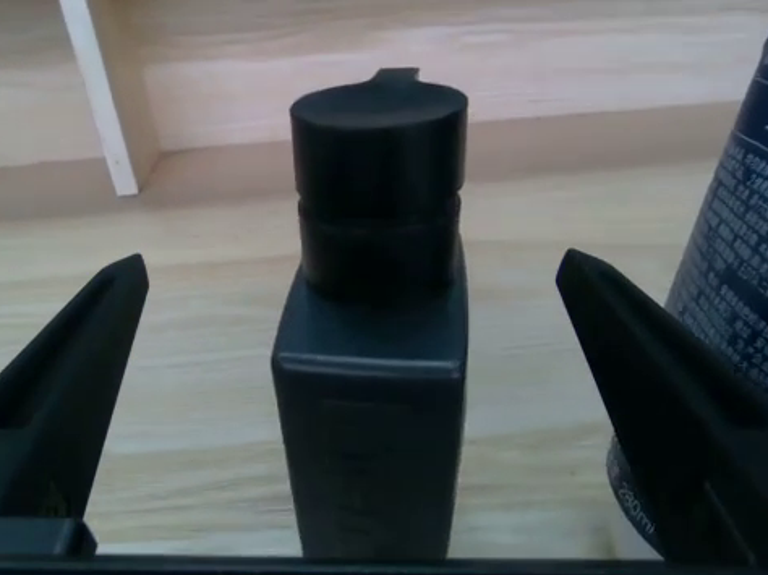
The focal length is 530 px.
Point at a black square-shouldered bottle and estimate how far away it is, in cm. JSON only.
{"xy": [371, 337], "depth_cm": 8.9}
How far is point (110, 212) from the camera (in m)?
0.374
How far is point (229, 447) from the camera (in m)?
0.193
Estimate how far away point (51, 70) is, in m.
0.442
